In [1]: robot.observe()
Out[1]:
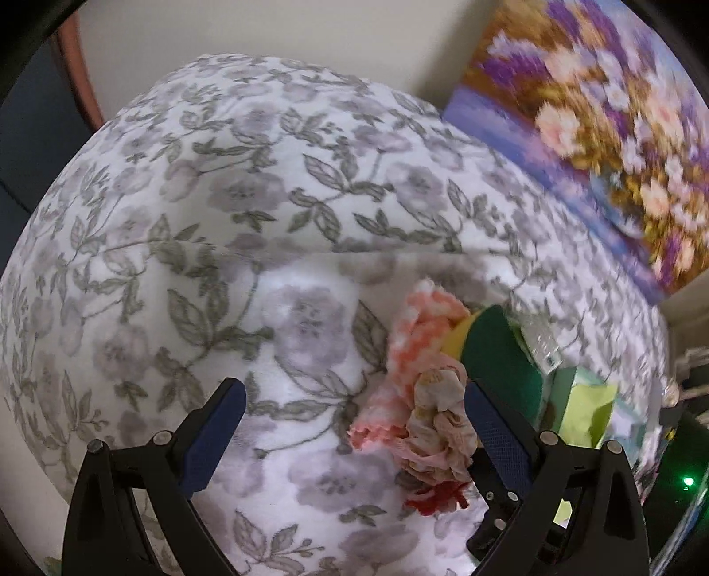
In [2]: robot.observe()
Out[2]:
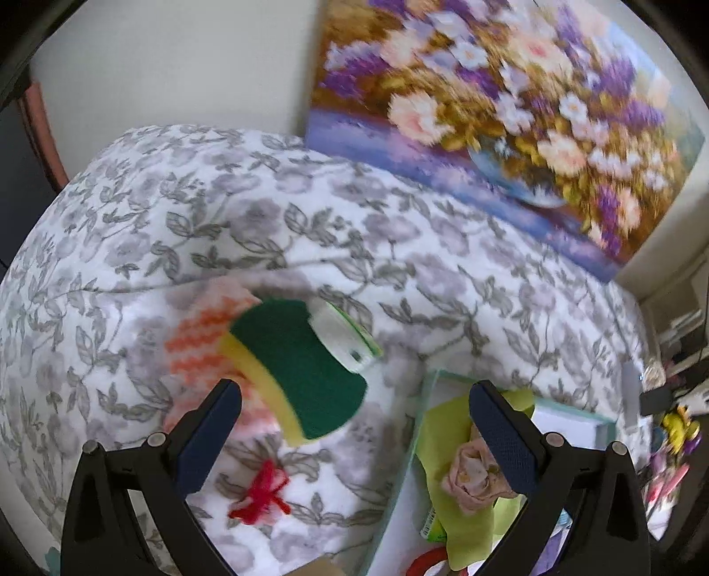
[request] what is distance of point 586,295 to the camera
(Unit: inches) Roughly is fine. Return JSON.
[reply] {"value_in": 13}
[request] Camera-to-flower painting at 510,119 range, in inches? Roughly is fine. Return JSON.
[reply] {"value_in": 10}
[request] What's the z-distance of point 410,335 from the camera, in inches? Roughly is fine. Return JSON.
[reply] {"value_in": 10}
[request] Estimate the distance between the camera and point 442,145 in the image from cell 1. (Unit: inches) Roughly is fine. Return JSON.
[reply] {"value_in": 11}
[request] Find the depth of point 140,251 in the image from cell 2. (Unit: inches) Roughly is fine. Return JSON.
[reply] {"value_in": 10}
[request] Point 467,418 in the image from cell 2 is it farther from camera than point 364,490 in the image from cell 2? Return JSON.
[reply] {"value": true}
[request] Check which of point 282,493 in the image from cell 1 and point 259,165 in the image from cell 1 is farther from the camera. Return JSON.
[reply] {"value": "point 259,165 in the image from cell 1"}
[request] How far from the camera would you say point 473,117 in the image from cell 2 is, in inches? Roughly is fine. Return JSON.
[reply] {"value_in": 10}
